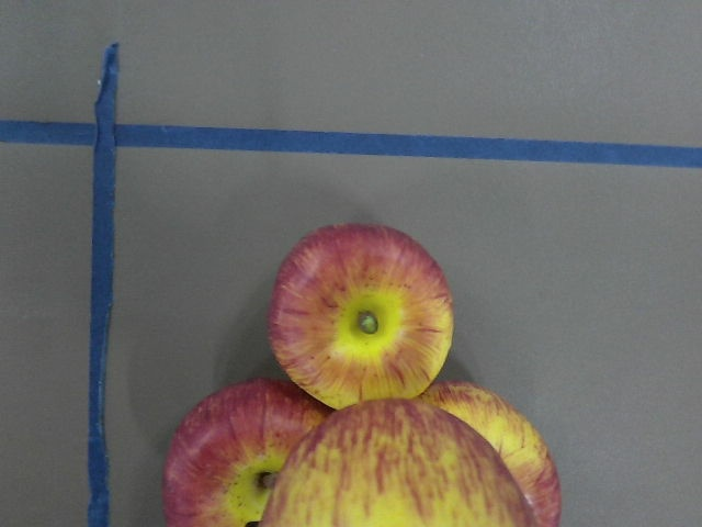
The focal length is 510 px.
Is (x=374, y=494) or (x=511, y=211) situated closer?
(x=374, y=494)

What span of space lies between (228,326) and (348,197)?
7.8 centimetres

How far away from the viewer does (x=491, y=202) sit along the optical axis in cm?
23.1

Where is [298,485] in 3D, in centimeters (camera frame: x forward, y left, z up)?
(13.1, 1.3, -5.6)

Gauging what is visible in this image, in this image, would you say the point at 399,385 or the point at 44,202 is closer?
the point at 399,385

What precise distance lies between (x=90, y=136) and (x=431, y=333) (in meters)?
0.17

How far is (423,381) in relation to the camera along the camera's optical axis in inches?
6.95

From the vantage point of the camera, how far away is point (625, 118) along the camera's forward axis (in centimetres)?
23.4

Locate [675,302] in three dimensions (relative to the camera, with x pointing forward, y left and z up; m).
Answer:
(0.237, -0.151, -0.017)

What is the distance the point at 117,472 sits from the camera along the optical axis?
22.3 centimetres

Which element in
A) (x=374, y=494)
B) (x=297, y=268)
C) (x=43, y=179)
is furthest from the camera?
(x=43, y=179)

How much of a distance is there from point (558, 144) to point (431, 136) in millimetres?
59

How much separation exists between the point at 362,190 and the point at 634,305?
13.7 centimetres

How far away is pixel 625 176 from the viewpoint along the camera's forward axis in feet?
0.77

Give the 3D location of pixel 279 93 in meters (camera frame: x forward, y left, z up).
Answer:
(0.224, 0.032, 0.076)

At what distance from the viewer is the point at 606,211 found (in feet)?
0.77

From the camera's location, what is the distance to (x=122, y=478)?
0.22 m

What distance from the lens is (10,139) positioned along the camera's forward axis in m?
0.22

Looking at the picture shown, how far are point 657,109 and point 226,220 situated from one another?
0.667ft

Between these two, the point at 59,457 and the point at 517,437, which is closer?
the point at 517,437

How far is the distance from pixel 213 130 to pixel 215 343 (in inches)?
3.68

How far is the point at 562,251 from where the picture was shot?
0.766 ft

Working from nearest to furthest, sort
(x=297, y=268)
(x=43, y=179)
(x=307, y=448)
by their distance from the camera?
1. (x=307, y=448)
2. (x=297, y=268)
3. (x=43, y=179)
